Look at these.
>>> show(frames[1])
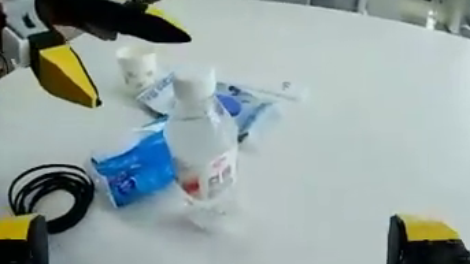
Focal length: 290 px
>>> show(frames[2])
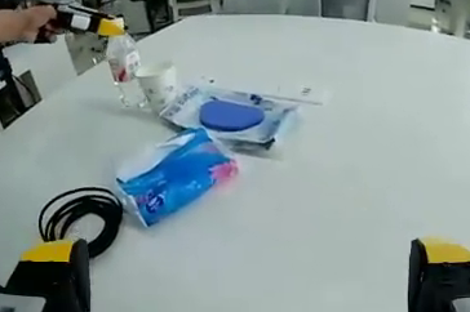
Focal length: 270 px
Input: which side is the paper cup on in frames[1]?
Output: left
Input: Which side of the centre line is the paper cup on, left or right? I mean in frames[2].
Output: left
